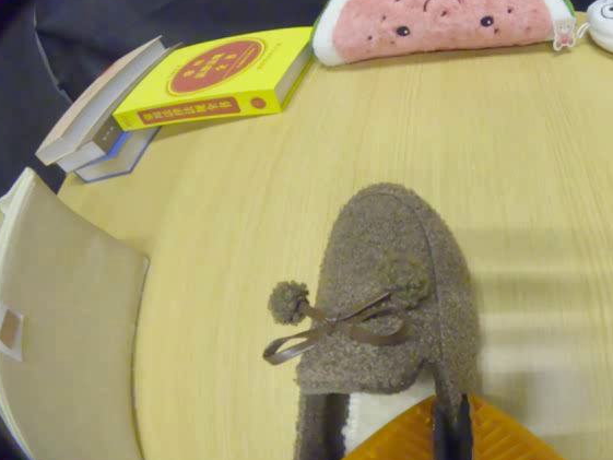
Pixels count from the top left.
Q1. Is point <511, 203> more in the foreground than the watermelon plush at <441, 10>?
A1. Yes

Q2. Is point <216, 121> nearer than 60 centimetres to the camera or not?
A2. Yes

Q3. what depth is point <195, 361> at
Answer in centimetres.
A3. 26

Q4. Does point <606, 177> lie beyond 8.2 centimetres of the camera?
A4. Yes

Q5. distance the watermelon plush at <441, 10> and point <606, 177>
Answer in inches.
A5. 10

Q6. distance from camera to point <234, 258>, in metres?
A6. 0.29

